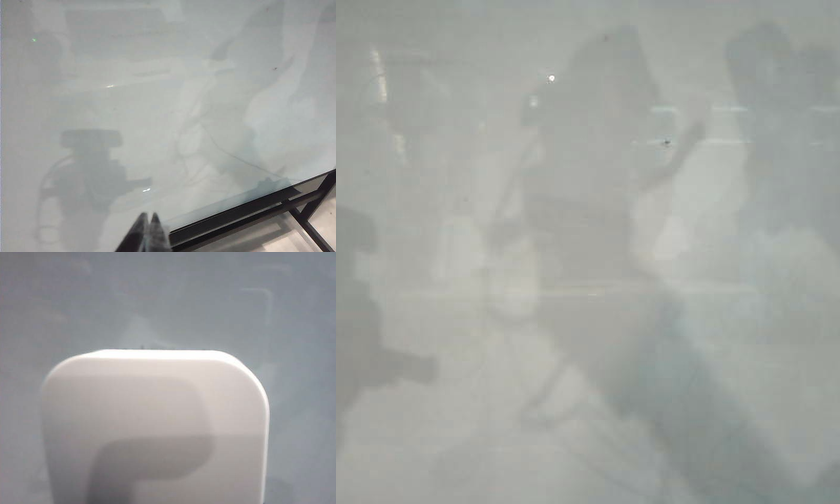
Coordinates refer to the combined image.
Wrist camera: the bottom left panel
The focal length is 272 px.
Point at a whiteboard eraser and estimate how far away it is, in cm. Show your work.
Location: (156, 432)
Opposite edges: (44, 444), (267, 444)
Size in the image = 267 − 44 = 223 px
Actual size ≈ 6.3 cm
Distance from the camera = focal length × actual size ÷ size in the image = 272 × 6.3 ÷ 223 = 7.7 cm
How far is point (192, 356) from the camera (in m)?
0.074
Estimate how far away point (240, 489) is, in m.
0.083
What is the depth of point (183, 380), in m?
0.075
